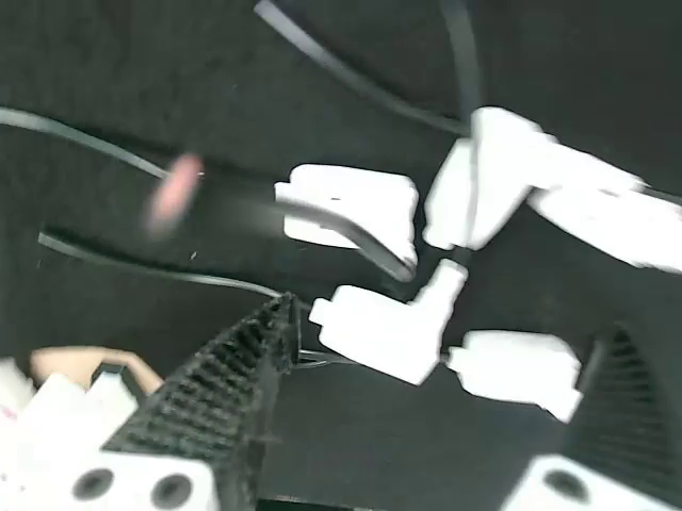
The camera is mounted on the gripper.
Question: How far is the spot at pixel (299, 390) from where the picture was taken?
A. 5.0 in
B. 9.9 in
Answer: B

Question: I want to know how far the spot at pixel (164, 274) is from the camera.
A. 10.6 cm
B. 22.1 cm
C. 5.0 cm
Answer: B

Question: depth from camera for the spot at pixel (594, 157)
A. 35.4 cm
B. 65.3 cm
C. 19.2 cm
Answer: C

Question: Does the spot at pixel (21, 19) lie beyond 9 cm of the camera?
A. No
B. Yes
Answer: B

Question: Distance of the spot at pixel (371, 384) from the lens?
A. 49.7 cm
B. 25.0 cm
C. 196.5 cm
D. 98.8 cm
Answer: B

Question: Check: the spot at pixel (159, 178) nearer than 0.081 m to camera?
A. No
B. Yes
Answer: A

